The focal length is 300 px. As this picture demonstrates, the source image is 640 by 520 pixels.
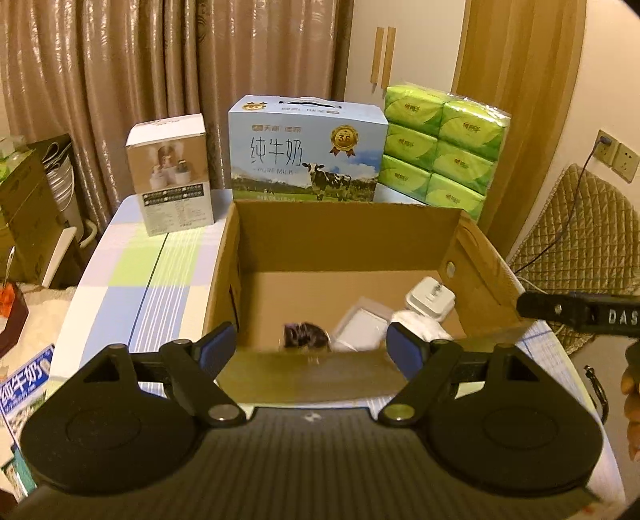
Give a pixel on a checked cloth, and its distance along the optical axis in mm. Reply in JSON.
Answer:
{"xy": [157, 271], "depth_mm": 430}

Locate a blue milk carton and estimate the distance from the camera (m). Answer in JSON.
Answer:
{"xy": [306, 149], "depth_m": 0.484}

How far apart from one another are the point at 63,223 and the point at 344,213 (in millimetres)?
1312

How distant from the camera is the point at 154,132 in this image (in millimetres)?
402

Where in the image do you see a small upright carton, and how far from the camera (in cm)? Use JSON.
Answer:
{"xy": [174, 171], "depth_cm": 43.0}

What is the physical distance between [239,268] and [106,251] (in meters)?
0.271

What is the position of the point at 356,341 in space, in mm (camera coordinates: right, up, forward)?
(57, -110, 371)

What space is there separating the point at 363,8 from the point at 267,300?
114.2 cm

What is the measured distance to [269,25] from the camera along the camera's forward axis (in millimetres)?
955

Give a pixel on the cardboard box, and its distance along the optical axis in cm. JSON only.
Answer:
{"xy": [343, 235], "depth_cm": 41.0}

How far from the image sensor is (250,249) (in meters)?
0.413

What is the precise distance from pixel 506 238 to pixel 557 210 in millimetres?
263

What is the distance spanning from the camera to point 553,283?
0.688 m

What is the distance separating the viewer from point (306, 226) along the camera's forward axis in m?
0.395

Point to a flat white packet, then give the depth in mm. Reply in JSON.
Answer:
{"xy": [362, 325], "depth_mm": 389}

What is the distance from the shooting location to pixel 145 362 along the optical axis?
81 mm

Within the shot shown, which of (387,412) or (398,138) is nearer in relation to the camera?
(387,412)

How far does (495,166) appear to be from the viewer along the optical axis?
485mm

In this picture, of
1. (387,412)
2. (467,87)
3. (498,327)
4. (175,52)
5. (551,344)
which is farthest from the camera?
(175,52)

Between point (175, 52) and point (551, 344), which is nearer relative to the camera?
point (551, 344)

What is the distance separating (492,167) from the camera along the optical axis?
19.16 inches

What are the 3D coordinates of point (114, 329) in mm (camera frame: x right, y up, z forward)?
(-277, -104, 341)
